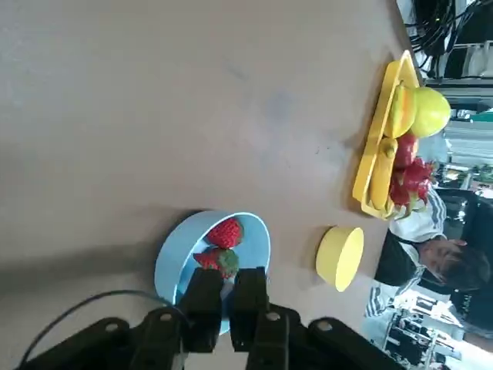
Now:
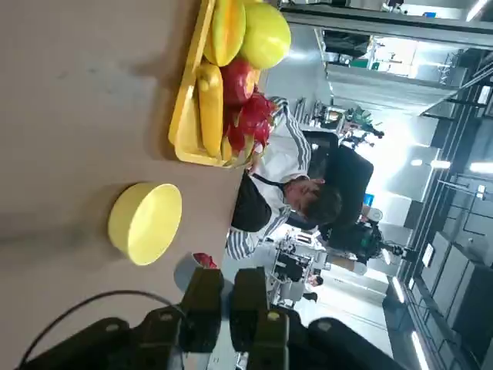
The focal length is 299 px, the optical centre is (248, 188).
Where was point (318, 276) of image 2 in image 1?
[443, 365]
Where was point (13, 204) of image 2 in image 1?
[287, 232]
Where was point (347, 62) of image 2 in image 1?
[467, 116]
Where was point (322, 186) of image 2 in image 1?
[464, 249]
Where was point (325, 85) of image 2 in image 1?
[442, 143]
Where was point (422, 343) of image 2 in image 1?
out of view
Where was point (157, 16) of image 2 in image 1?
[358, 108]
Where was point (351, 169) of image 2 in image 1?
out of view
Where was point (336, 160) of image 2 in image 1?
[475, 221]
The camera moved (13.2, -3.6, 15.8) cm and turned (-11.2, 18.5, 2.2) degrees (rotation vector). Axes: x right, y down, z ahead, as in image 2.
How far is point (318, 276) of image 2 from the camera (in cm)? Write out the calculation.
Match in image 1: (443, 365)
Lens distortion: small
Corrected for the turn = (443, 365) rotated by (11.2, -18.5, -2.2) degrees = (320, 272)
Parallax in y = 272 - 276 = -4 px, too small to triangulate
Estimated depth ≈ 619.7 cm
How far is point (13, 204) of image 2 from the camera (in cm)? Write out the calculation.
Match in image 1: (287, 232)
Lens distortion: small
Corrected for the turn = (287, 232) rotated by (11.2, -18.5, -2.2) degrees = (190, 173)
Parallax in x = 190 - 13 = 177 px
Pixels from centre = 190 - 248 = -58 px
Depth = (focal length · move right - pixels from centre · move ahead) / parallax = (299 · 13.2 - (-58) · 15.8) / 177 = (3946.8 - (-916.4)) / 177 = 4863.2 / 177 = 27.5 cm
